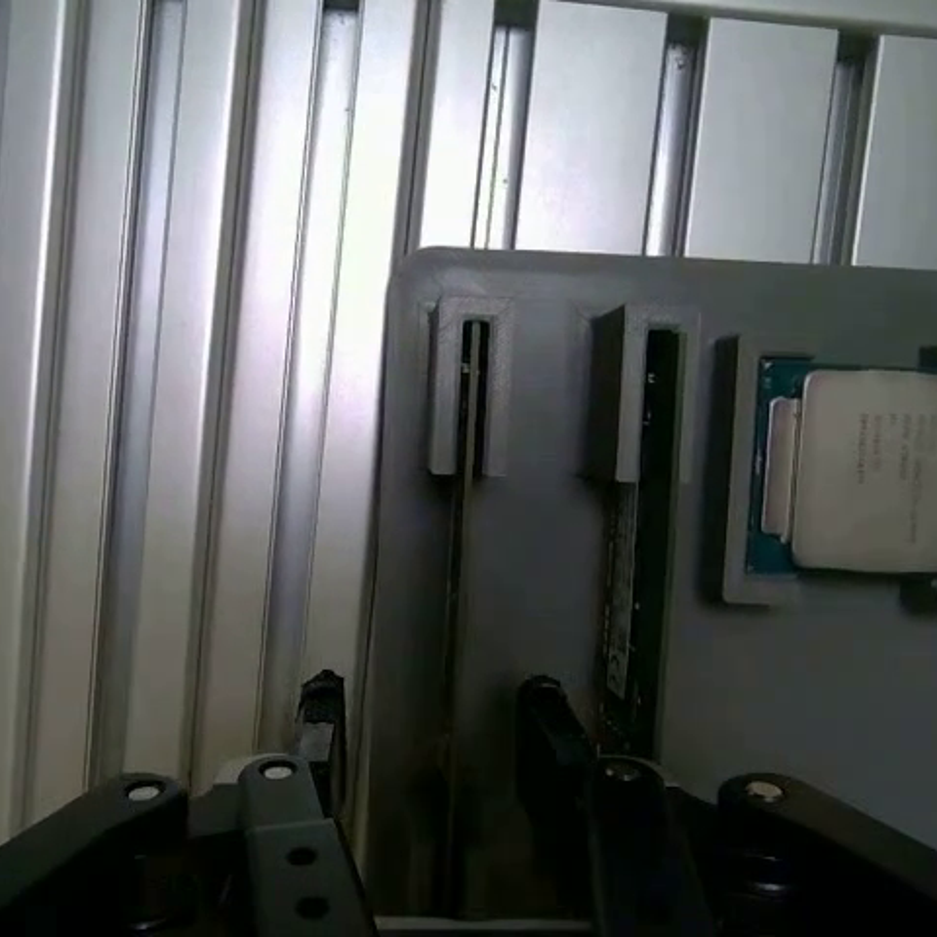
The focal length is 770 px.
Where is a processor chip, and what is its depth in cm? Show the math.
Position in the image: (887, 453)
Endpoints: (877, 570), (890, 372)
Size in the image = sqrt((890 - 877)**2 + (570 - 372)**2) = 198 px
Physical size ~ 4.1 cm
Distance = focal length * physical size / size in the image = 770 * 4.1 / 198 = 15.9 cm
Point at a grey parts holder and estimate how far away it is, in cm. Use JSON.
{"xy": [848, 692], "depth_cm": 17.4}
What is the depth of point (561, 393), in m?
0.170
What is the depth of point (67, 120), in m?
0.176
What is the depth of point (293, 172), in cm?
17.6
